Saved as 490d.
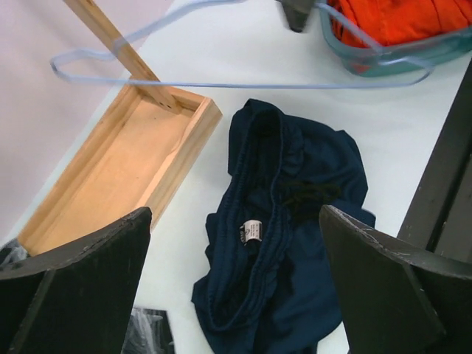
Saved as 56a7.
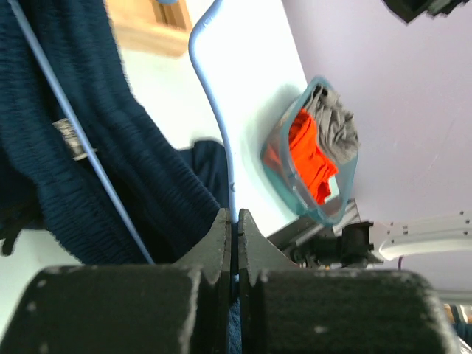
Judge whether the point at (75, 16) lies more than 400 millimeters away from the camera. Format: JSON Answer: {"result": false}
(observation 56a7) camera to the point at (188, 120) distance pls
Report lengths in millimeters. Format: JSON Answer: {"result_mm": 477}
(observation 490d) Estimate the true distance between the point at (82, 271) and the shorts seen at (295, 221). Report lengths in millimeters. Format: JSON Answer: {"result_mm": 334}
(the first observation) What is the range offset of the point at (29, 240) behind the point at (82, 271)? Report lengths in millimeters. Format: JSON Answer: {"result_mm": 482}
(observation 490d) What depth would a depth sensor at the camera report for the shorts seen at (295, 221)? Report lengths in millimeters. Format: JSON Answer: {"result_mm": 392}
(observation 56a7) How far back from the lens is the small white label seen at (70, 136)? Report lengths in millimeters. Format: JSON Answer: {"result_mm": 178}
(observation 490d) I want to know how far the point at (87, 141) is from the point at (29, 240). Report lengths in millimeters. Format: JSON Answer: {"result_mm": 226}
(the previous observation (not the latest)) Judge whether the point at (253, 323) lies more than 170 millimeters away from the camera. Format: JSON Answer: {"result": true}
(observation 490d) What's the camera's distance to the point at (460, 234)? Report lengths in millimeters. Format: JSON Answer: {"result_mm": 348}
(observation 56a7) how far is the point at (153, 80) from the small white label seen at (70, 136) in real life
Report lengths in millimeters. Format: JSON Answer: {"result_mm": 294}
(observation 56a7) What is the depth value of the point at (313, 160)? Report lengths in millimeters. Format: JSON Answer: {"result_mm": 638}
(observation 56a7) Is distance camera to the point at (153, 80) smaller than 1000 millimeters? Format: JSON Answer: {"result": true}
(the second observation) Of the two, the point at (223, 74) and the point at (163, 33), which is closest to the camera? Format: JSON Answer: {"result": "point at (163, 33)"}
